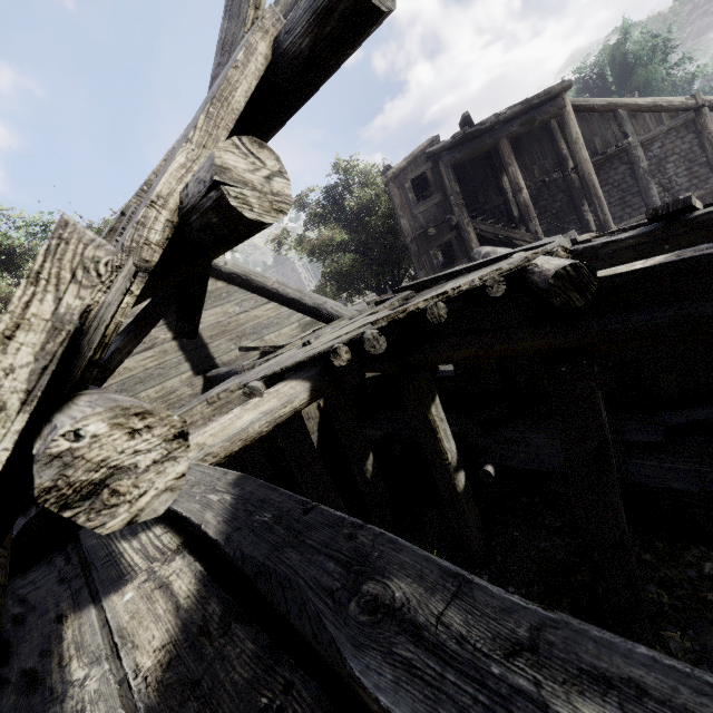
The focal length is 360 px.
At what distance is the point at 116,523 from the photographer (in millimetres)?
636

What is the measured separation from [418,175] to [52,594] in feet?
51.2

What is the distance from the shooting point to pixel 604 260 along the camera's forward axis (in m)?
5.62

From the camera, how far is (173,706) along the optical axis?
1099mm

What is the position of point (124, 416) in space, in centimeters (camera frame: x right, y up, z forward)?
(-40, -10, 61)

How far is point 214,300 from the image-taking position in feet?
26.9

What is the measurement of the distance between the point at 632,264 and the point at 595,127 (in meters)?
15.4

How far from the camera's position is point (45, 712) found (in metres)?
1.25

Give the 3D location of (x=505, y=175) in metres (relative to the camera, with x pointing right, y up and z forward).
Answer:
(6.43, 7.83, 15.42)

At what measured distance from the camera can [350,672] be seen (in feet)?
2.85

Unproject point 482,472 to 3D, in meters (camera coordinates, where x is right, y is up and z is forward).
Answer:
(2.23, -2.05, 6.28)

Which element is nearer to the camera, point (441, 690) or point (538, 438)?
point (441, 690)

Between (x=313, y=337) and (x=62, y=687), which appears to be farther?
(x=313, y=337)

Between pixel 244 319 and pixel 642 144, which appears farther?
pixel 642 144

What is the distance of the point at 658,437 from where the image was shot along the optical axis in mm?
5254

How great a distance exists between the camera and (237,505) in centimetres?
187

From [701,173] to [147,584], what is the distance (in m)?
21.0

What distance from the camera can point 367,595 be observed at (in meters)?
1.05

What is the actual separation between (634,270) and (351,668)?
400 cm

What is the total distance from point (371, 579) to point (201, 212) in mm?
1220

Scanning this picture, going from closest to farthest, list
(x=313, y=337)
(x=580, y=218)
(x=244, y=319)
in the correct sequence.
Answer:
(x=313, y=337), (x=244, y=319), (x=580, y=218)

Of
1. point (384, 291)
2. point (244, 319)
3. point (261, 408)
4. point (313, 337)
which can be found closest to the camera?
point (261, 408)

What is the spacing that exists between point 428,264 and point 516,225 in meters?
4.52
